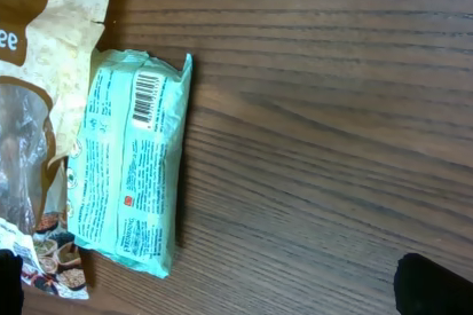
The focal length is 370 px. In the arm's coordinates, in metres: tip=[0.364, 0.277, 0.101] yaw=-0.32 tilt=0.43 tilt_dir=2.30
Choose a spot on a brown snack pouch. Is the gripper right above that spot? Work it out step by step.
Brown snack pouch: pixel (13, 17)
Where the gripper would land: (295, 161)
Error right in the picture: about -0.158 m
Error up in the picture: about 0.073 m
Picture right, in the arm's axes = (cos(yaw), sin(yaw)) = (cos(-0.32), sin(-0.32)) = (0.949, -0.315)
Picture up, in the arm's axes = (-sin(yaw), cos(yaw)) = (0.315, 0.949)
Move = error right * picture right + error up * picture up = -0.158 * (0.949, -0.315) + 0.073 * (0.315, 0.949) = (-0.127, 0.119) m
Goal = tip + move = (0.364, 0.277) + (-0.127, 0.119) = (0.237, 0.396) m
Distance to move = sqrt((-0.127)^2 + 0.119^2) = 0.174 m
Lined up (within 0.02 m)? 0.174 >= 0.02, so no
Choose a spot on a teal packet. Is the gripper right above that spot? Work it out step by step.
Teal packet: pixel (125, 152)
Where the gripper would land: (295, 161)
Error right in the picture: about -0.089 m
Error up in the picture: about 0.000 m
Picture right, in the arm's axes = (cos(yaw), sin(yaw)) = (cos(-0.32), sin(-0.32)) = (0.949, -0.315)
Picture up, in the arm's axes = (-sin(yaw), cos(yaw)) = (0.315, 0.949)
Move = error right * picture right + error up * picture up = -0.089 * (0.949, -0.315) + 0.000 * (0.315, 0.949) = (-0.084, 0.028) m
Goal = tip + move = (0.364, 0.277) + (-0.084, 0.028) = (0.280, 0.305) m
Distance to move = sqrt((-0.084)^2 + 0.028^2) = 0.089 m
Lined up (within 0.02 m)? 0.089 >= 0.02, so no
